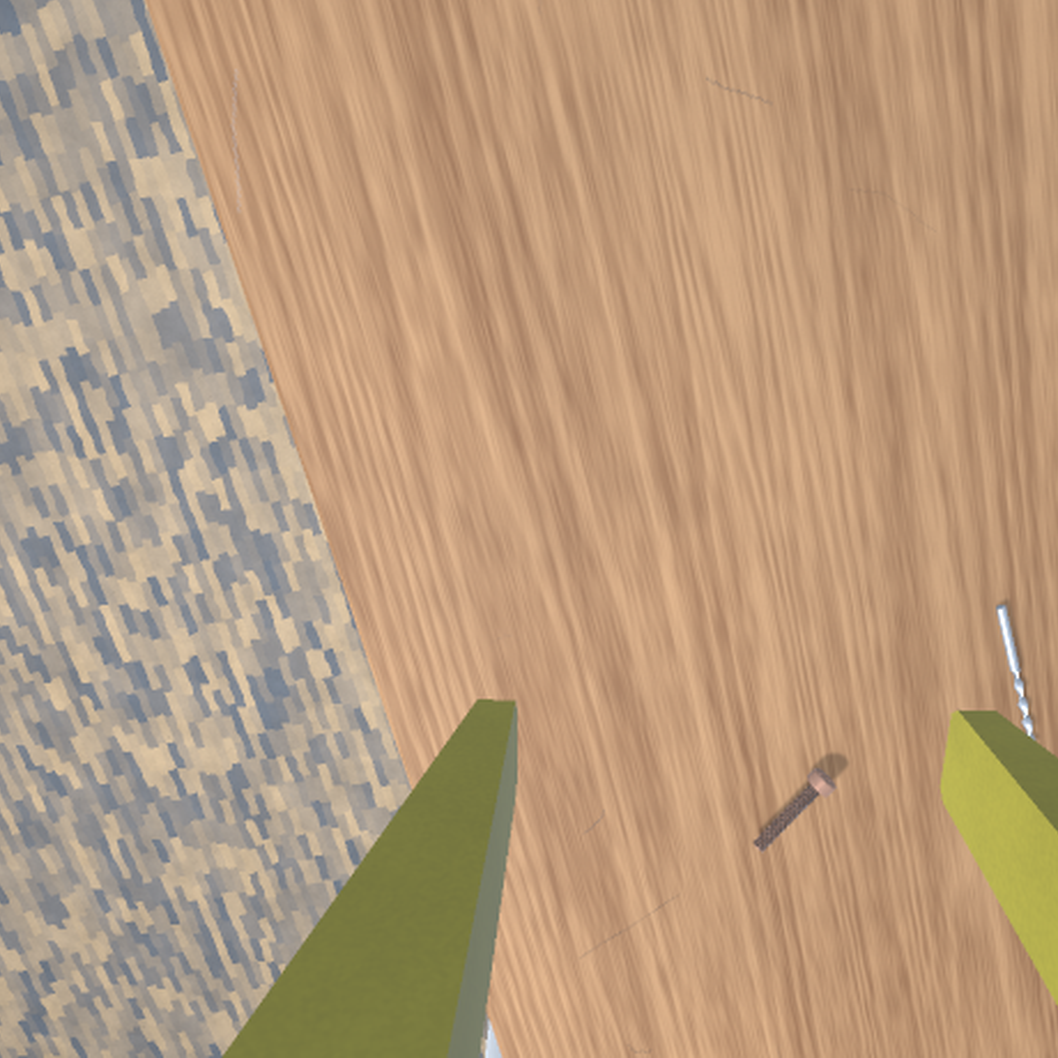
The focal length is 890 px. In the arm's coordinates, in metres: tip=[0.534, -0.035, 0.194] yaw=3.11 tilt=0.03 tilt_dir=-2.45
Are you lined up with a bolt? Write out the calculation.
Bolt: pixel (796, 806)
Spot straight below the gripper: (647, 472)
Offset right in the picture ~ 0.056 m
Offset up in the picture ~ -0.119 m
Picture right, in the arm's axes = (cos(yaw), sin(yaw)) = (cos(3.11), sin(3.11)) = (-1.000, 0.032)
Picture up, in the arm's axes = (-sin(yaw), cos(yaw)) = (-0.032, -1.000)
Move = offset right * picture right + offset up * picture up = 0.056 * (-1.000, 0.032) + (-0.119) * (-0.032, -1.000) = (-0.052, 0.121) m
Goal = tip + move = (0.534, -0.035) + (-0.052, 0.121) = (0.482, 0.086) m
Length of the move = sqrt((-0.052)**2 + 0.121**2) = 0.132 m
Lined up (within 0.02 m)? 0.132 >= 0.02, so no
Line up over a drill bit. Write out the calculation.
Drill bit: pixel (1013, 665)
Spot straight below the gripper: (647, 472)
Offset right in the picture ~ 0.126 m
Offset up in the picture ~ -0.065 m
Picture right, in the arm's axes = (cos(yaw), sin(yaw)) = (cos(3.11), sin(3.11)) = (-1.000, 0.032)
Picture up, in the arm's axes = (-sin(yaw), cos(yaw)) = (-0.032, -1.000)
Move = offset right * picture right + offset up * picture up = 0.126 * (-1.000, 0.032) + (-0.065) * (-0.032, -1.000) = (-0.124, 0.069) m
Goal = tip + move = (0.534, -0.035) + (-0.124, 0.069) = (0.410, 0.034) m
Length of the move = sqrt((-0.124)**2 + 0.069**2) = 0.142 m
Already lined up (within 0.02 m)? 0.142 >= 0.02, so no
